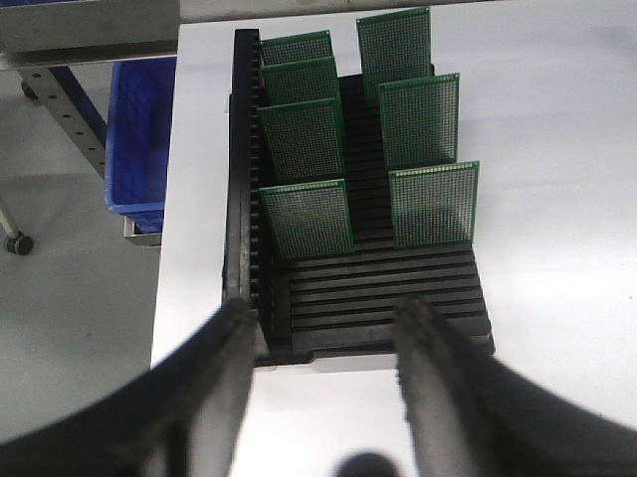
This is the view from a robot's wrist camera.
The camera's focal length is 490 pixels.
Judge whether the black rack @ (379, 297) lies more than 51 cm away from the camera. No.
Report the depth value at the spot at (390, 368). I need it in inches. It's roughly 14.4 in from the lens.
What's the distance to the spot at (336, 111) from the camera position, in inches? Approximately 14.7 in.
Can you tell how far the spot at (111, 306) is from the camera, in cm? 117.5 cm, roughly.
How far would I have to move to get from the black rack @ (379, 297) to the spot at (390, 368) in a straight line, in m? Best guess: 0.053 m.
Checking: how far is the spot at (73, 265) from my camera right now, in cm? Its depth is about 123.1 cm.
